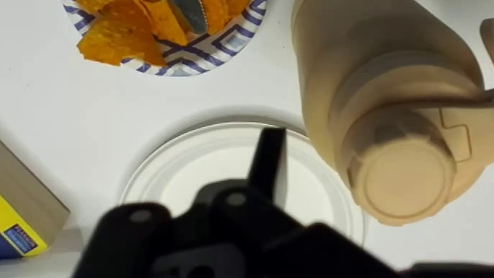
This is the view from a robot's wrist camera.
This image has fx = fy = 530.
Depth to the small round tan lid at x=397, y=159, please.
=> Its depth is about 0.193 m.
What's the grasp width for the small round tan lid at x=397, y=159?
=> I'd say 0.039 m.
